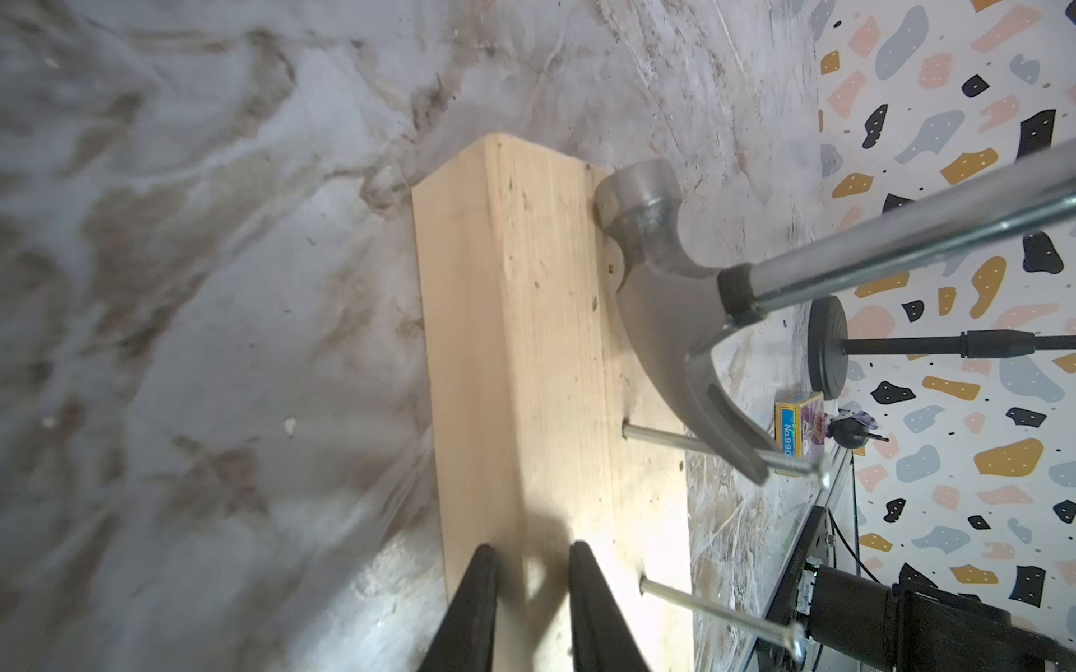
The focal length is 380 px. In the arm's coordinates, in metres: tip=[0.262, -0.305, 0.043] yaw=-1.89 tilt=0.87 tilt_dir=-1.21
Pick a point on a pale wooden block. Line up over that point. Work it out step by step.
Pale wooden block: pixel (524, 349)
Where the gripper would land: (531, 562)
Error right in the picture ≈ -0.007 m
Error up in the picture ≈ 0.049 m
Picture right, in the arm's axes = (cos(yaw), sin(yaw)) = (cos(-1.89), sin(-1.89)) = (-0.314, -0.949)
Picture up, in the arm's axes = (-sin(yaw), cos(yaw)) = (0.949, -0.314)
Move = error right × picture right + error up × picture up = -0.007 × (-0.314, -0.949) + 0.049 × (0.949, -0.314) = (0.049, -0.009) m
Target = tip + move = (0.262, -0.305) + (0.049, -0.009) = (0.311, -0.314) m
Distance to move = √(0.049² + (-0.009)²) = 0.050 m
Lined up to begin with (within 0.02 m)? 0.050 ≥ 0.02, so no
